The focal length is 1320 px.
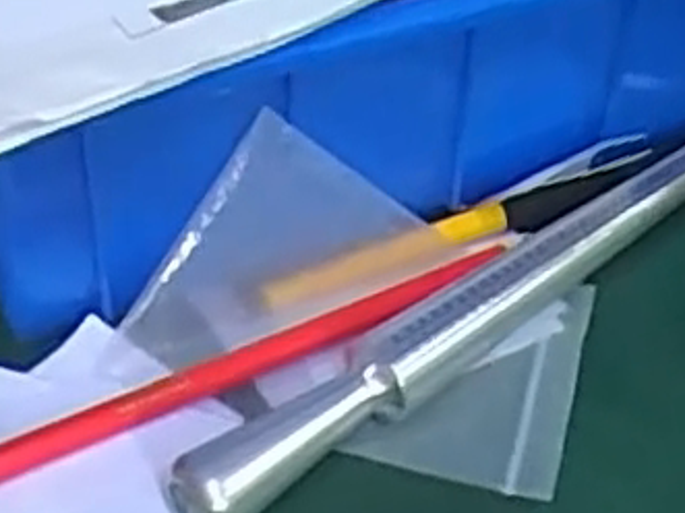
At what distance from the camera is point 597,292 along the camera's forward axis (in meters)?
0.39

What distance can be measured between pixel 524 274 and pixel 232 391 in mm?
87

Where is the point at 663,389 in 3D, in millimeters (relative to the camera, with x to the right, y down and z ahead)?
(89, 37, 359)

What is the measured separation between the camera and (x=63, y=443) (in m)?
0.33

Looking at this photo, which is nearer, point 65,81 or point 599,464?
point 65,81

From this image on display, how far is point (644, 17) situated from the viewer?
0.38 m

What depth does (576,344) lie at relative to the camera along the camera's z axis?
373 mm

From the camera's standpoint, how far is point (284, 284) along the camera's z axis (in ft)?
1.23

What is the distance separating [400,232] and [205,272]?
0.202 ft

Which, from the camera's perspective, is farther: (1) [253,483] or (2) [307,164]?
(2) [307,164]

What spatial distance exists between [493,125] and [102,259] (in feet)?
0.39

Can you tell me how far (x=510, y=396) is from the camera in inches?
13.98

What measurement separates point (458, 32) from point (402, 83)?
2.1cm

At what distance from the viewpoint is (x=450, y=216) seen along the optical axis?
0.39 metres

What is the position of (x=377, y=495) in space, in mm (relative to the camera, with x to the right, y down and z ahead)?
(9, 61, 338)

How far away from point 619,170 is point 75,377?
17.3 centimetres

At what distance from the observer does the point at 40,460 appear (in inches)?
12.99

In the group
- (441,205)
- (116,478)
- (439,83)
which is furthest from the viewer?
(441,205)

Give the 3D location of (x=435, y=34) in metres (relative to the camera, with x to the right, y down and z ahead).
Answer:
(0.025, -0.059, 0.348)

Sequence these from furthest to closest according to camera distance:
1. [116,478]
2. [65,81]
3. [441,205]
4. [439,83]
[441,205], [439,83], [116,478], [65,81]

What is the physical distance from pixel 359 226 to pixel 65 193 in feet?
0.27

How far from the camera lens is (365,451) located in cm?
34.5
